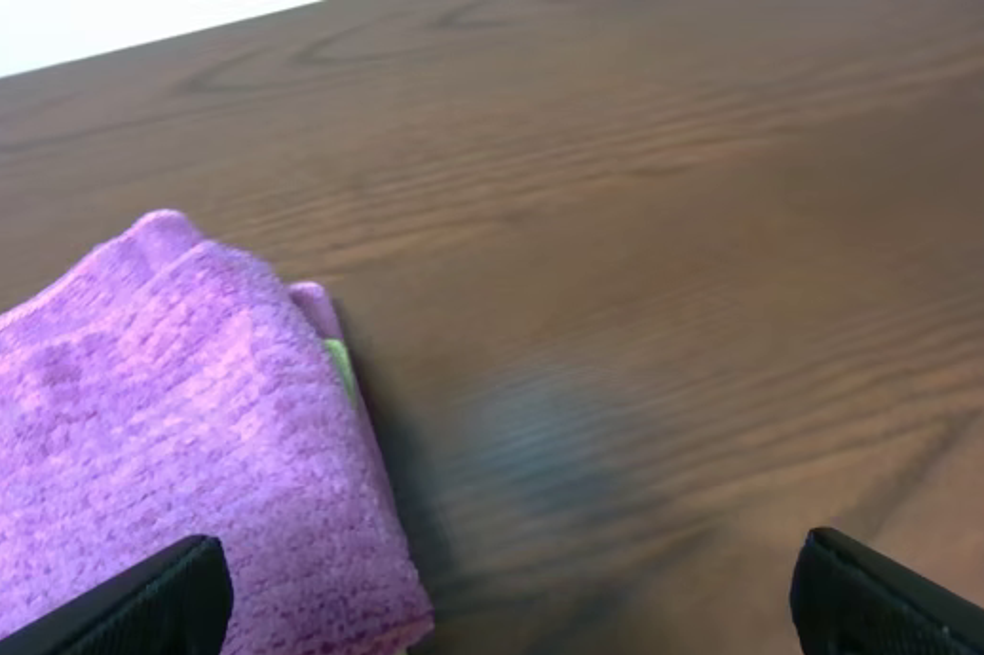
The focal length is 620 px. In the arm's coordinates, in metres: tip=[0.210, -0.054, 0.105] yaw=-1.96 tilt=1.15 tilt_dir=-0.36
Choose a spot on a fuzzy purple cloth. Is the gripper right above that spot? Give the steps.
Fuzzy purple cloth: pixel (126, 420)
Where the gripper would land: below the image
Offset right in the image ≈ -0.113 m
Offset up in the image ≈ 0.063 m
Image right, in the arm's axes = (cos(yaw), sin(yaw)) = (cos(-1.96), sin(-1.96)) = (-0.379, -0.925)
Image up, in the arm's axes = (-sin(yaw), cos(yaw)) = (0.925, -0.379)
Move = offset right · image right + offset up · image up = -0.113 · (-0.379, -0.925) + 0.063 · (0.925, -0.379) = (0.101, 0.081) m
Target = tip + move = (0.210, -0.054) + (0.101, 0.081) = (0.311, 0.027) m
Distance to move = √(0.101² + 0.081²) = 0.129 m
Lined up (within 0.02 m)? 0.129 ≥ 0.02, so no
